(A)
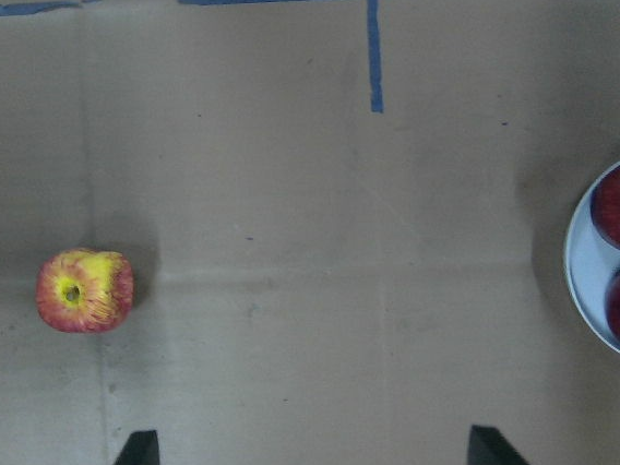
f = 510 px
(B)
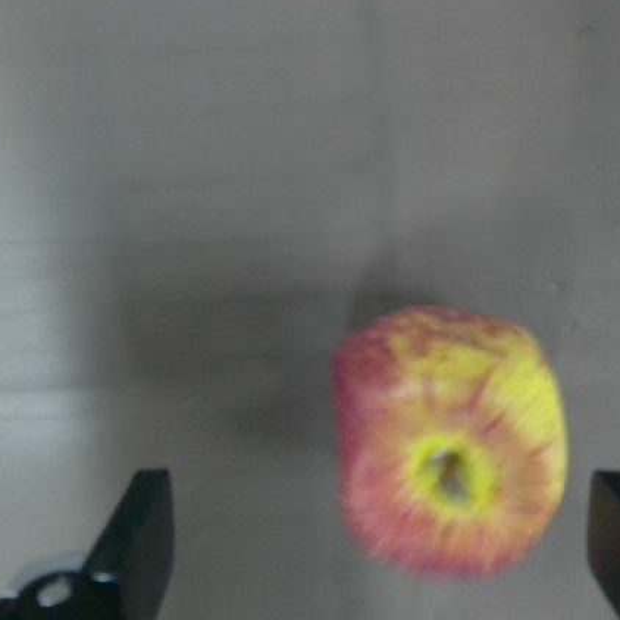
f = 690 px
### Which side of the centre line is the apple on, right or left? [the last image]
Right

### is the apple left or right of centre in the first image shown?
Left

